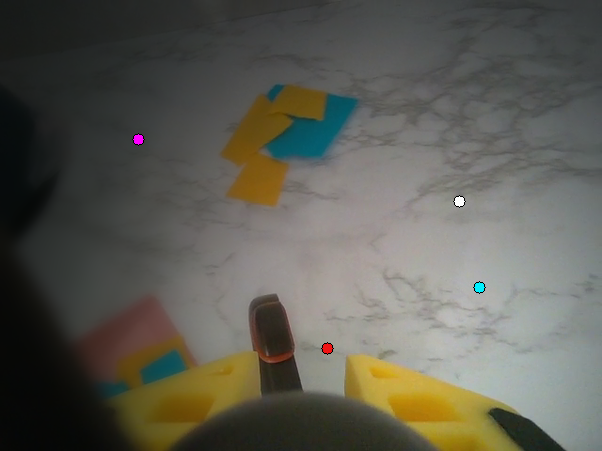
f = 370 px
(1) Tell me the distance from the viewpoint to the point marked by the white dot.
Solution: approx. 30.2 centimeters
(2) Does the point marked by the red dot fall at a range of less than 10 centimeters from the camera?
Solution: no
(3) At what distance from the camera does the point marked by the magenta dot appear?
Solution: approx. 39.4 centimeters
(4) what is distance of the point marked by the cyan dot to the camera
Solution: approx. 27.2 centimeters
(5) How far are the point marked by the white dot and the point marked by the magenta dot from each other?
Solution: approx. 32.5 centimeters
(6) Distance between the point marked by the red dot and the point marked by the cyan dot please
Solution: approx. 12.1 centimeters
